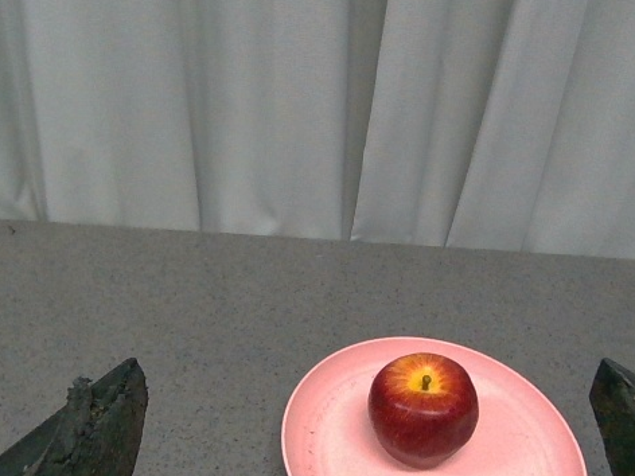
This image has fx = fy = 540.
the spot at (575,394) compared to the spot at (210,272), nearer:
the spot at (575,394)
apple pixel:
(423,410)
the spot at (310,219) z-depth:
70 cm
